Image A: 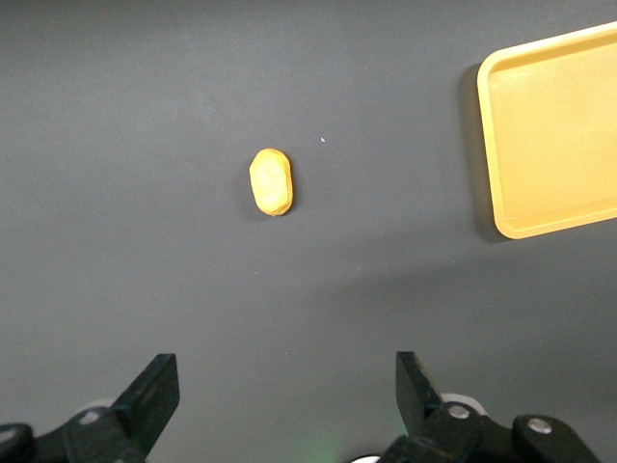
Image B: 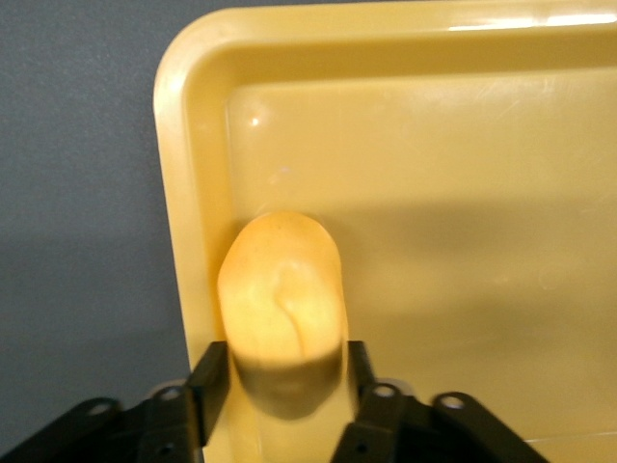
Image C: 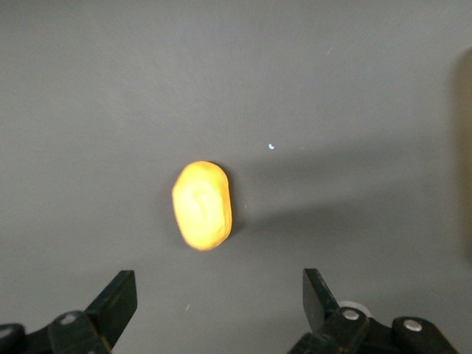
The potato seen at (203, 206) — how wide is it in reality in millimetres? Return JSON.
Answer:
{"estimate_mm": 57}
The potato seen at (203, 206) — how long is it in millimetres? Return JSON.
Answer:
{"estimate_mm": 90}
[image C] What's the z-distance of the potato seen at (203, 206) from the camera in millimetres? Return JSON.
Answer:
{"estimate_mm": 275}
